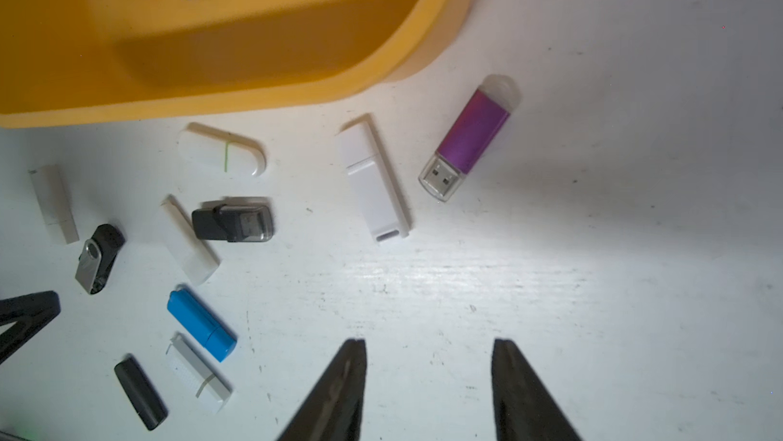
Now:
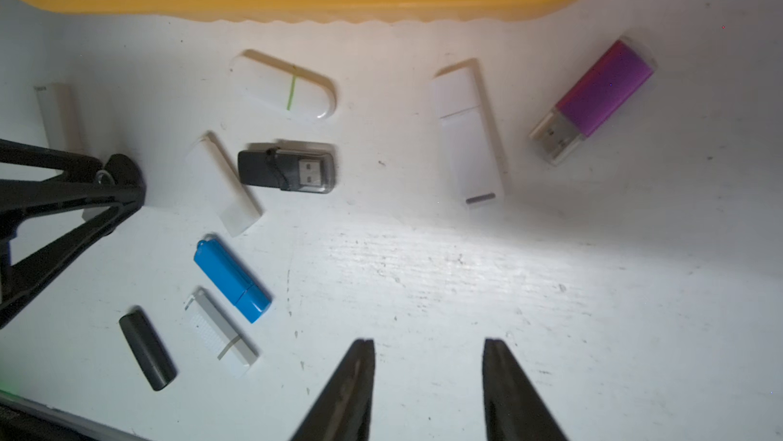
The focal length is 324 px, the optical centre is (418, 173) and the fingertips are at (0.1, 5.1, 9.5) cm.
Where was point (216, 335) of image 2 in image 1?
[192, 375]
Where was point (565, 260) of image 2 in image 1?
[471, 283]
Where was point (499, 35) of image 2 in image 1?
[386, 91]
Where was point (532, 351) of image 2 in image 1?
[457, 368]
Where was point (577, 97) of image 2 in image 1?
[451, 142]
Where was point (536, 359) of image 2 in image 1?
[462, 375]
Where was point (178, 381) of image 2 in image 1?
[169, 419]
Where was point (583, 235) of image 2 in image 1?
[482, 259]
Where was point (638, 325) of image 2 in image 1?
[543, 337]
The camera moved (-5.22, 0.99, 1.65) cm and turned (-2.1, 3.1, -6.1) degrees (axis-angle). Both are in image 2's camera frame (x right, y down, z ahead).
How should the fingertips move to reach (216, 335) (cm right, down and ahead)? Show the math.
Match in image 1: (192, 375)
Lens distortion: small
With the camera's turn undone = (192, 375) rotated by (2.1, -3.1, 6.1) degrees = (150, 341)
Parallax in x = 150 - 216 = -66 px
Pixels from centre = 150 - 418 = -268 px
Depth = (focal length · move right - pixels from centre · move ahead) / parallax = (324 · (-5.22) - (-268) · 1.65) / (-66) = (-1691.28 - (-442.2)) / (-66) = -1249.08 / (-66) = 18.9 cm
Right of the camera ≈ -11.8 cm
Down from the camera ≈ 8.8 cm
Offset = (right, down, depth) - fingertips = (-11.8, 8.8, 18.9) - (0.1, 5.1, 9.5) = (-11.9, 3.7, 9.4) cm
Is that point where the fingertips would close? no
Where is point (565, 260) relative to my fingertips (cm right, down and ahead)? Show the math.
Match in image 1: (471, 283)
Lens distortion: small
With the camera's turn undone = (471, 283) rotated by (2.1, -3.1, 6.1) degrees = (442, 273)
Parallax in x = 442 - 565 = -123 px
Pixels from centre = 442 - 418 = 24 px
Depth = (focal length · move right - pixels from centre · move ahead) / parallax = (324 · (-5.22) - 24 · 1.65) / (-123) = (-1691.28 - 39.6) / (-123) = -1730.88 / (-123) = 14.1 cm
Right of the camera ≈ 6.4 cm
Down from the camera ≈ 3.5 cm
Offset = (right, down, depth) - fingertips = (6.4, 3.5, 14.1) - (0.1, 5.1, 9.5) = (6.3, -1.6, 4.6) cm
Is that point where the fingertips would close? no
